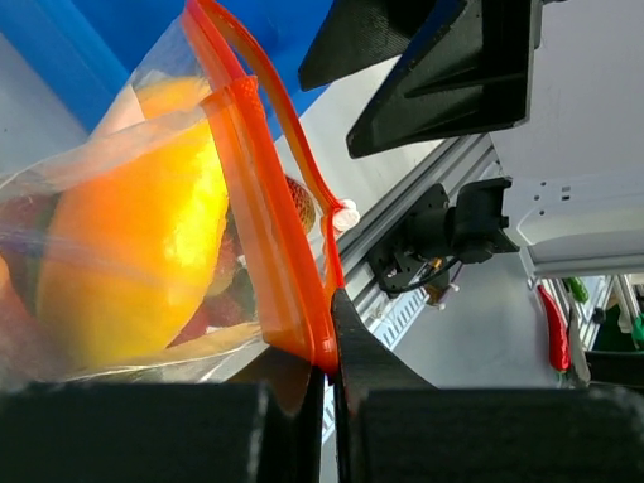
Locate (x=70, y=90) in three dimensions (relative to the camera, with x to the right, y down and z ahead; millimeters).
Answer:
(-178, -107, 348)

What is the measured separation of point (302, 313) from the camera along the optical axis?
0.098 meters

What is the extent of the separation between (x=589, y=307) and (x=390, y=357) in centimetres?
114.2

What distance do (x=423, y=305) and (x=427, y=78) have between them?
475 mm

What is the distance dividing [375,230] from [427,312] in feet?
0.468

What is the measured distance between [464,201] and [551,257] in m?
0.402

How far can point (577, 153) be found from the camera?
2.551ft

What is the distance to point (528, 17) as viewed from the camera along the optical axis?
0.643ft

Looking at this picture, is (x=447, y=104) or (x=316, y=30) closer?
(x=447, y=104)

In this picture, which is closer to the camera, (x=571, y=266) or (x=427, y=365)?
(x=427, y=365)

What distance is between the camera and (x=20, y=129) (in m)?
0.348

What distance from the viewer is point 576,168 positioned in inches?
31.09

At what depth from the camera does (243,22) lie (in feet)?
1.652

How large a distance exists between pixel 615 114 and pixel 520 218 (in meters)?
0.345

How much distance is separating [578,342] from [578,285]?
126mm

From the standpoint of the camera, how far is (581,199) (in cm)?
47.8

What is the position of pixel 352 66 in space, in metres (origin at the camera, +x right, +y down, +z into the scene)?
(0.018, -0.100, 0.279)

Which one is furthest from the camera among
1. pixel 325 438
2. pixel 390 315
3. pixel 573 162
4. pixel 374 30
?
pixel 573 162

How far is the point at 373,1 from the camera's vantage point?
0.264m

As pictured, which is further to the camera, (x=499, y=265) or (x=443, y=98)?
(x=499, y=265)

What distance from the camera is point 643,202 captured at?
43.9 cm

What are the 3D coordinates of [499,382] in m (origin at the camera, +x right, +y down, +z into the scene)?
(0.278, 0.222, 0.767)

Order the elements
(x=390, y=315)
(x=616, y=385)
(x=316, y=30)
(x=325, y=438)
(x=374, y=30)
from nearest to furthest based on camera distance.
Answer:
(x=325, y=438)
(x=374, y=30)
(x=316, y=30)
(x=390, y=315)
(x=616, y=385)
